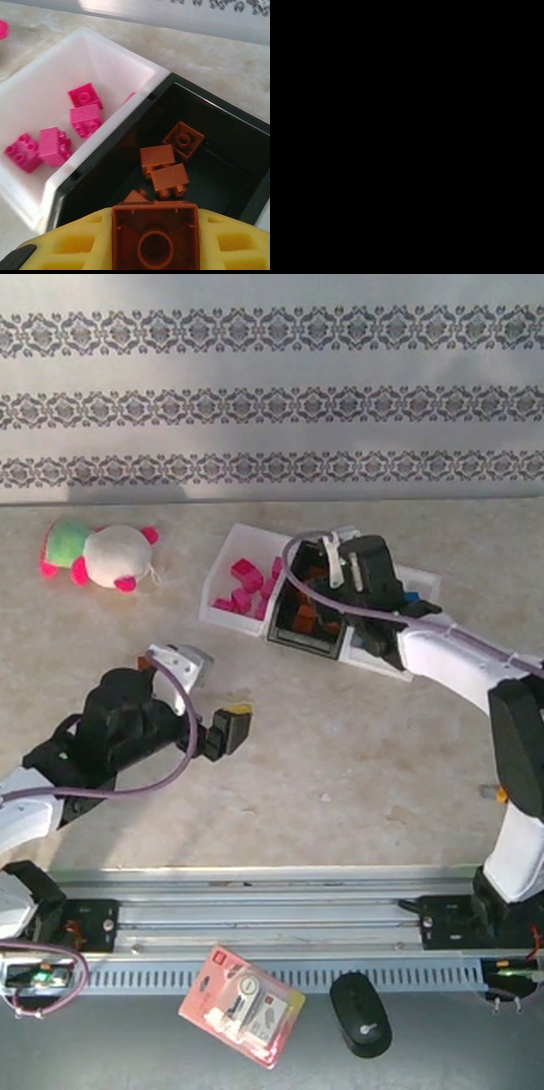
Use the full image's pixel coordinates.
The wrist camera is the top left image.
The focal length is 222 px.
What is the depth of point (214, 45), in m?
0.333
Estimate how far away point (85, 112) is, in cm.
24.2
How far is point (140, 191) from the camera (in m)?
0.199
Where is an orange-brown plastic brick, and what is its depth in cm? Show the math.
Pixel: (154, 225)
Opposite edges: (112, 235), (198, 235)
Size in the image = 198 - 112 = 86 px
True size ≈ 2.7 cm
Depth = focal length * true size / size in the image = 222 * 2.7 / 86 = 7.0 cm
